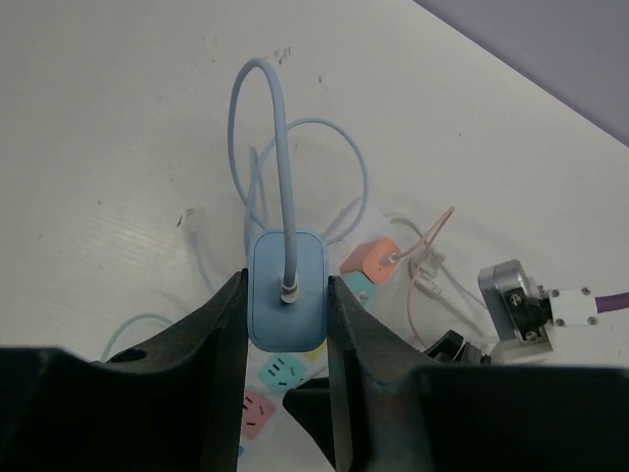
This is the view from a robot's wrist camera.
Input: Out of the spot at pixel (38, 217) and the blue plug @ (287, 289), which is closer in? Reply in plain English.
Output: Going with the blue plug @ (287, 289).
Input: From this vantage point, how far off is the spot at pixel (121, 197) (mm)? Reply in plain English.
Output: It's 356 mm away.
Input: Does the orange plug @ (371, 262) lie beyond 800 mm of the camera? Write 1 for yes and 0 for no.
Output: 0
Input: Which of these is closer to the viewer: the spot at pixel (336, 161) or the spot at pixel (604, 70)? Reply in plain English.
Output: I'd say the spot at pixel (336, 161).
